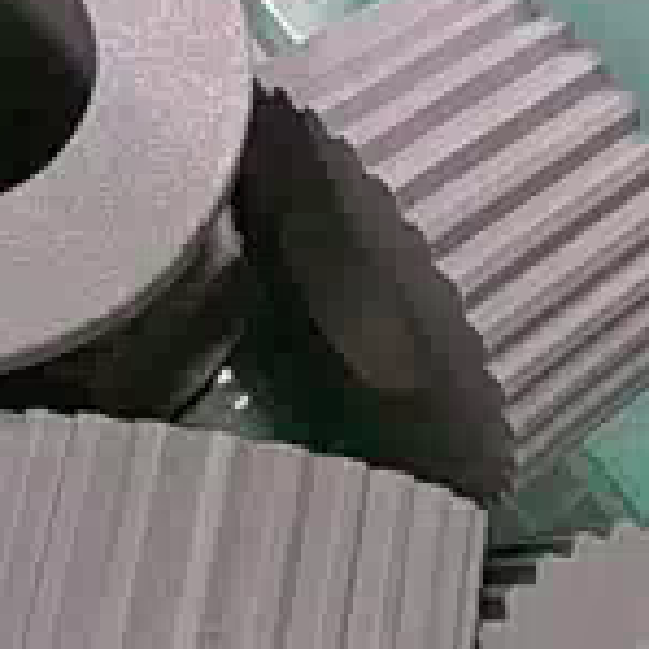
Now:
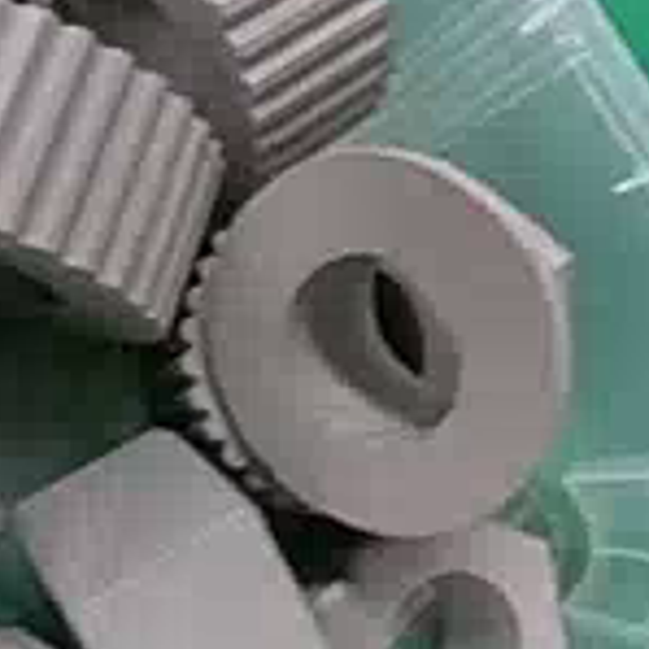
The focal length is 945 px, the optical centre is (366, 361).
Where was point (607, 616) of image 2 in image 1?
out of view
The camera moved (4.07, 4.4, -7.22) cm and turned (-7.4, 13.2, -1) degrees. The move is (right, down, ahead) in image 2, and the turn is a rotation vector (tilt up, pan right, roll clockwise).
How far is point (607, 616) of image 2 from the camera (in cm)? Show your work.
Same point in image 1: out of view, so can't triangulate
Depth by eye ≈ 33.9 cm
